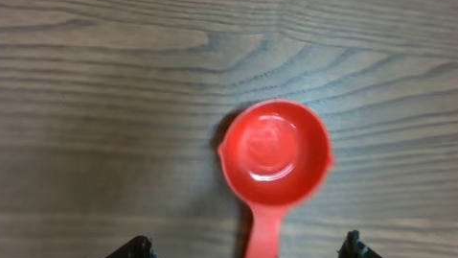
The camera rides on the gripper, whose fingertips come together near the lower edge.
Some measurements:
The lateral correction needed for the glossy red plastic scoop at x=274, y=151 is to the right.
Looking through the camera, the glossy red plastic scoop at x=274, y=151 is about 20 centimeters away.
